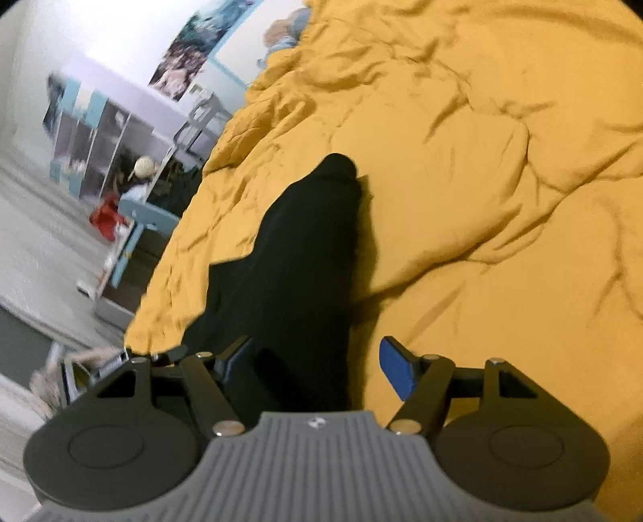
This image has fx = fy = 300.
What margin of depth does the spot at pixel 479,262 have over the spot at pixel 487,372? Roughly 0.09 m.
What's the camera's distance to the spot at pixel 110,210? Roughly 2.09 m.
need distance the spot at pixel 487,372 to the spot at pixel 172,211 Roughly 1.38 m.
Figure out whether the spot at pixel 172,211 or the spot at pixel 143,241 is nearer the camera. The spot at pixel 172,211.
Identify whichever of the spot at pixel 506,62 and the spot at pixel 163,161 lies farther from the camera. The spot at pixel 163,161.
